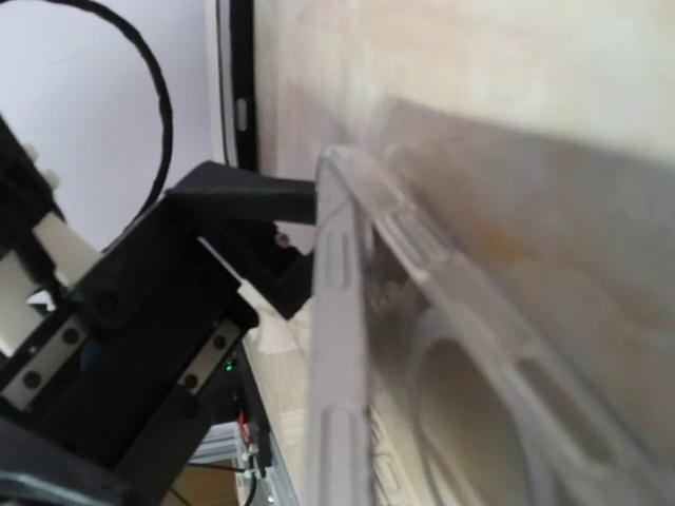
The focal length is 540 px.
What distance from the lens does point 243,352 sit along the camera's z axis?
0.524 metres

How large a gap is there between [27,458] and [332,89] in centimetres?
13.8

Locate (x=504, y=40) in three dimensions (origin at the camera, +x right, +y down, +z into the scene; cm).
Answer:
(2.9, -3.6, 8.4)

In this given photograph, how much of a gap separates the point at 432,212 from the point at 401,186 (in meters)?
0.016

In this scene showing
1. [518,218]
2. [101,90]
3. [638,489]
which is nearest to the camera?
[638,489]

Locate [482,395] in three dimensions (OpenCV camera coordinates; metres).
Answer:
(0.030, 0.028, 0.104)

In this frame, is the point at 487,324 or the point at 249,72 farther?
the point at 249,72

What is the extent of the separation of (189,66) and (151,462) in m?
0.547

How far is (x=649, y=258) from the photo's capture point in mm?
63

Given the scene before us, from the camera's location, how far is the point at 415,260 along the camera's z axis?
3.93 inches

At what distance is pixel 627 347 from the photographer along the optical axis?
6.8cm

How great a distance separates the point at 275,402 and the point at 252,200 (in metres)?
0.251

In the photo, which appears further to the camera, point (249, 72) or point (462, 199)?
point (249, 72)

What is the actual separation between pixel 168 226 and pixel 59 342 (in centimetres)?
5.5

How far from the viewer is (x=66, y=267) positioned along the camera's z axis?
172 millimetres

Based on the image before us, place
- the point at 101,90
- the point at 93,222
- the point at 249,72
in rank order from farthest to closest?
the point at 93,222 > the point at 101,90 > the point at 249,72

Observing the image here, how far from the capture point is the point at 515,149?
8.7cm

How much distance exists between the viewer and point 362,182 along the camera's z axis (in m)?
0.115

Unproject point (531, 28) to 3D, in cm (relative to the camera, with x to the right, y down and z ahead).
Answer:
(3.1, -3.5, 7.7)

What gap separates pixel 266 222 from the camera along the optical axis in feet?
0.651

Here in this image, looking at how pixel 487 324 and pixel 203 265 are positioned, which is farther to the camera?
pixel 203 265

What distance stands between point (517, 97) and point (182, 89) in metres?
0.601

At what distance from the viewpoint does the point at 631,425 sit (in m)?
0.068
